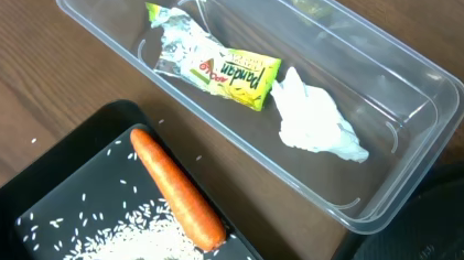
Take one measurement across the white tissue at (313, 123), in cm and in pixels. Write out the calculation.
Real size ≈ 5.7 cm
Edge pixels: (285, 144), (337, 107)
Apparent size = sqrt((337 - 285)^2 + (144 - 107)^2) = 64 px
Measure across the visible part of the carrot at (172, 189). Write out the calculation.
Real size ≈ 2.6 cm
Edge pixels: (164, 196), (188, 178)
Apparent size = sqrt((188 - 164)^2 + (196 - 178)^2) = 30 px
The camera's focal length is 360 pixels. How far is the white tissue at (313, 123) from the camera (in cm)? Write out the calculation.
Distance = focal length * real size / apparent size = 360 * 5.7 / 64 = 32.1 cm
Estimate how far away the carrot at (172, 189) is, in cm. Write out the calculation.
Distance = focal length * real size / apparent size = 360 * 2.6 / 30 = 31.2 cm
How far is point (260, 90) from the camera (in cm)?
34.2
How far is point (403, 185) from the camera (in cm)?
25.2
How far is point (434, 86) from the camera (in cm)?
26.6
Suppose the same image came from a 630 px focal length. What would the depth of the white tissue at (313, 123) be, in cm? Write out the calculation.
Distance = focal length * real size / apparent size = 630 * 5.7 / 64 = 56.1 cm
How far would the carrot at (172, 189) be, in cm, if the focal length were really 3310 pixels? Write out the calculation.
Distance = focal length * real size / apparent size = 3310 * 2.6 / 30 = 286.9 cm
